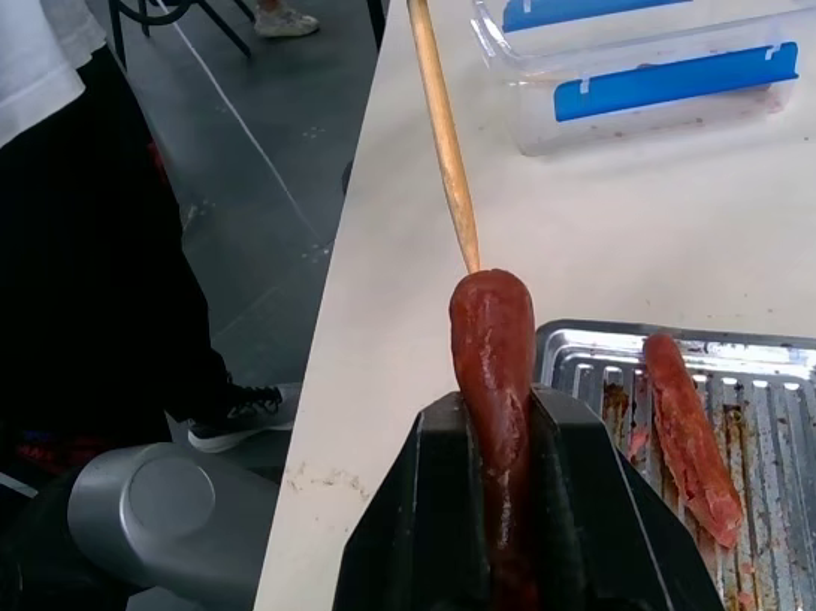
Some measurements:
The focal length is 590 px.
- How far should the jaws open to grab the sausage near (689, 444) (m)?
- I'd say 0.019 m.
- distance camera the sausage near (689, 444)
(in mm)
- The camera is 223 mm from the sausage near (689, 444).
